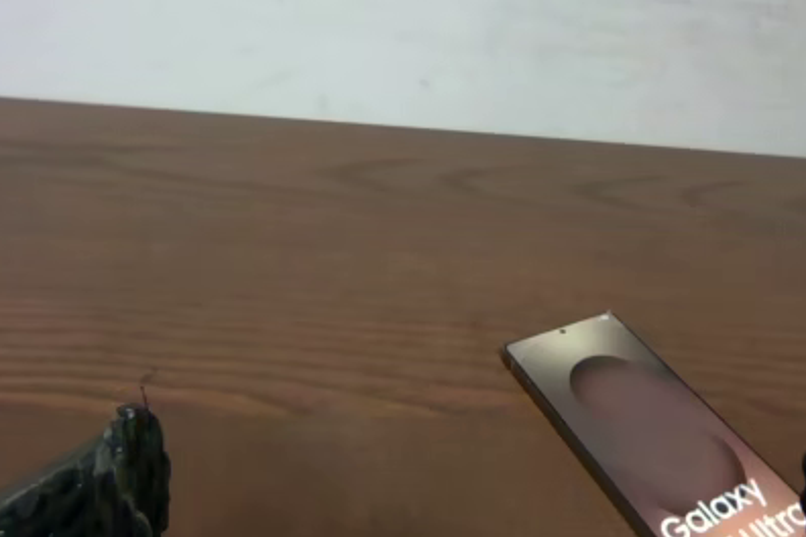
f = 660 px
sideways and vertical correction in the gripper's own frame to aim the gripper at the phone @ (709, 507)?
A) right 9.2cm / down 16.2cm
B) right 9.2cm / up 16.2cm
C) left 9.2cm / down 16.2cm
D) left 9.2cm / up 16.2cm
A)
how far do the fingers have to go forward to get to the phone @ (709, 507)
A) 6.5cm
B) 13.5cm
B)
